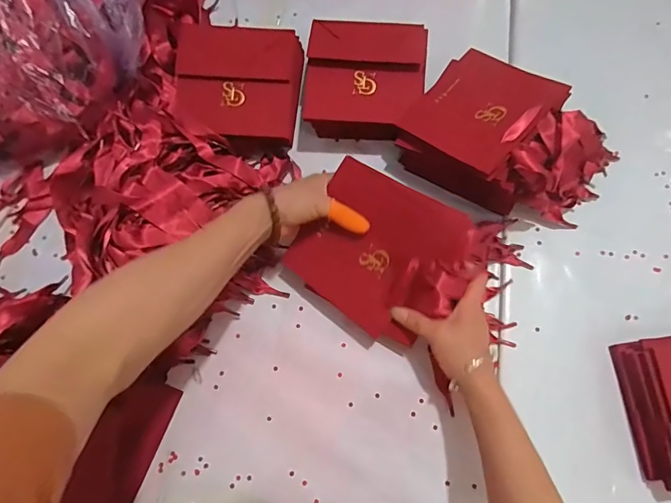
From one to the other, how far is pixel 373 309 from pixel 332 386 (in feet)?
0.34

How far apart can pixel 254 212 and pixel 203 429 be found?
0.851 ft

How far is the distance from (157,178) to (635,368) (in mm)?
558

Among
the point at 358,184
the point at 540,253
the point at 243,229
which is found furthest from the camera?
the point at 540,253

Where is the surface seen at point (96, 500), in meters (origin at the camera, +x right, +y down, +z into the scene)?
(-0.229, 0.242, 0.437)

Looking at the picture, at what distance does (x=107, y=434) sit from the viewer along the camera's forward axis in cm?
44.5

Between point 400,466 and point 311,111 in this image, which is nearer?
point 400,466

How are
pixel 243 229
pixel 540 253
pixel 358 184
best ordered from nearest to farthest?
1. pixel 243 229
2. pixel 358 184
3. pixel 540 253

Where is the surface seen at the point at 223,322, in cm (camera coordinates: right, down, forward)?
(-12.8, 8.3, 51.1)

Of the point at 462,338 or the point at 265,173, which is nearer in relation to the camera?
the point at 462,338

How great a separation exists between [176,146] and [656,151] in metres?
0.60

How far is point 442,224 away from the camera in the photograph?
1.348 ft

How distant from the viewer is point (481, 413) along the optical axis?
0.36 m

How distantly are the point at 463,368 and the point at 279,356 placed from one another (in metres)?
0.21

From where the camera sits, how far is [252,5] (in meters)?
0.65

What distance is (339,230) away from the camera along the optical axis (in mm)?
455

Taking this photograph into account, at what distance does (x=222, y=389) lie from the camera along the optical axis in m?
0.50

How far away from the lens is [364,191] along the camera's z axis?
0.44 m

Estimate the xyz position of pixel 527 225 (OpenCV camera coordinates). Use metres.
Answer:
(0.239, -0.032, 0.500)

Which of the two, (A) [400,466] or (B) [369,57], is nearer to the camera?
(A) [400,466]

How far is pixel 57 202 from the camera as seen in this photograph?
1.719 ft

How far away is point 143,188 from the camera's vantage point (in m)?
0.49

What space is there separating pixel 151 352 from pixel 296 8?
0.54m
